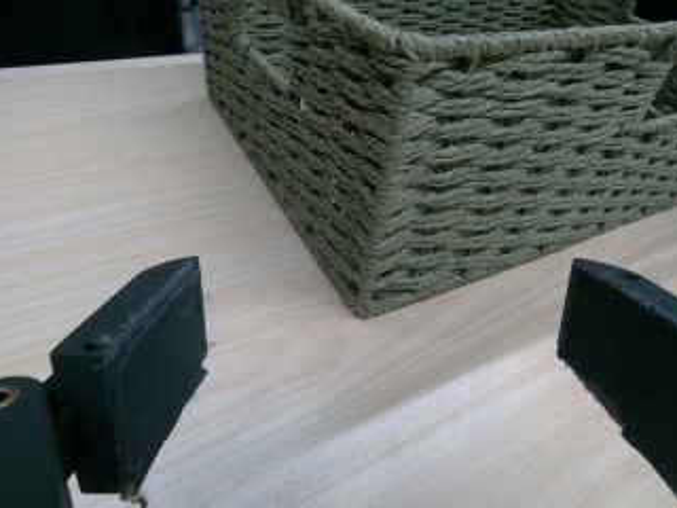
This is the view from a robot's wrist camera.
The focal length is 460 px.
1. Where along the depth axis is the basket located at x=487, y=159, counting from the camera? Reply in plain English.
That's 18.7 centimeters.
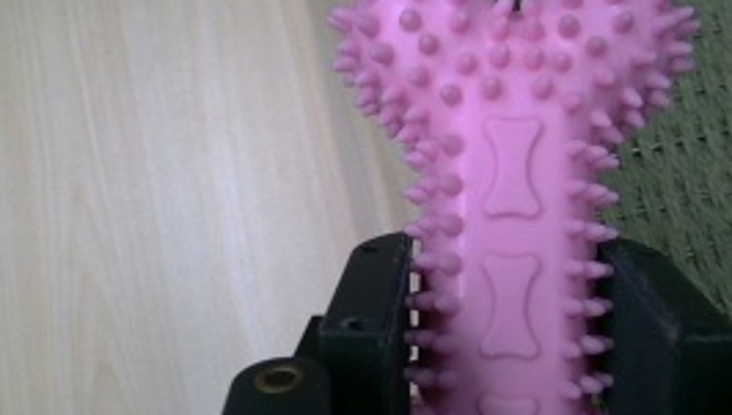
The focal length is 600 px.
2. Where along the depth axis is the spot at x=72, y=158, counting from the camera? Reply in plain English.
That's 31.4 centimeters.
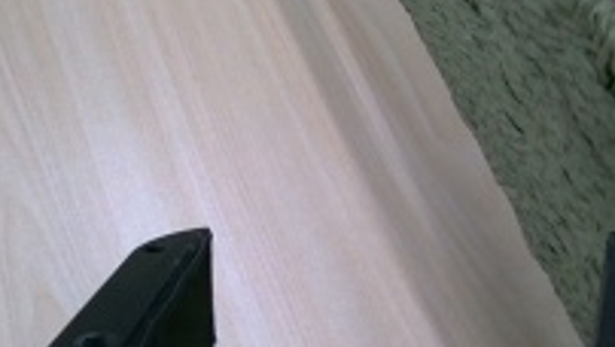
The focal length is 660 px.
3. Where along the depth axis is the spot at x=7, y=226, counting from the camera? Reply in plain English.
That's 26.5 centimeters.
